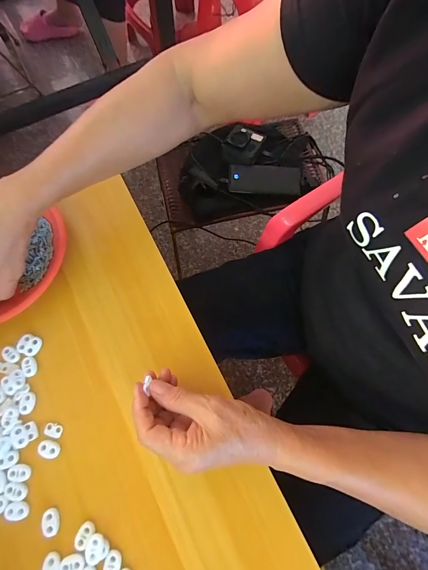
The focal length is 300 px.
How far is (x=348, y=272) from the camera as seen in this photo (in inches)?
13.14

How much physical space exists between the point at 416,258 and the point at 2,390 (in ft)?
1.36

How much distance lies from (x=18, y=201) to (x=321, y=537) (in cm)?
52.8

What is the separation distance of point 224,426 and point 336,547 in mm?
276

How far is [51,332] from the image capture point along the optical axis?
34.5 cm

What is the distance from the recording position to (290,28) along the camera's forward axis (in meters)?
0.21

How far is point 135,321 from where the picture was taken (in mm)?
361

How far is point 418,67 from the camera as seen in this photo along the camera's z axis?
169 millimetres

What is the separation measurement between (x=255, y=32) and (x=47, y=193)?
9.36 inches

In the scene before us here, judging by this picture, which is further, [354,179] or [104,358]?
[104,358]

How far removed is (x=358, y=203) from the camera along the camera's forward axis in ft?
0.76

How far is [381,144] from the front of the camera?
0.20 metres

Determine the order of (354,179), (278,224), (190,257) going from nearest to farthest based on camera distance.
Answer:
(354,179) < (278,224) < (190,257)

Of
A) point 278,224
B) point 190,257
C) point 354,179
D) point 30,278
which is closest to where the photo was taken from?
point 354,179

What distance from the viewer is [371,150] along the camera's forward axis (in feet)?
0.68

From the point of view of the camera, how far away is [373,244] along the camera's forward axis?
0.775 feet

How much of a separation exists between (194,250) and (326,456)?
30.16 inches

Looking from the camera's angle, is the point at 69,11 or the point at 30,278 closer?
the point at 30,278

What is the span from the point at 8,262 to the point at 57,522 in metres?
0.26

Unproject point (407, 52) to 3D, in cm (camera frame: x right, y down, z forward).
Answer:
(11.1, -13.3, 17.0)

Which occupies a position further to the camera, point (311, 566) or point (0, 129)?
point (0, 129)

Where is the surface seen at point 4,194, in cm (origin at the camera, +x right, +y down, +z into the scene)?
(-20.6, -8.9, 28.4)

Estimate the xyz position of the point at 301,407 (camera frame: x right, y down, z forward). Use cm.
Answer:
(14.6, 20.3, 50.2)
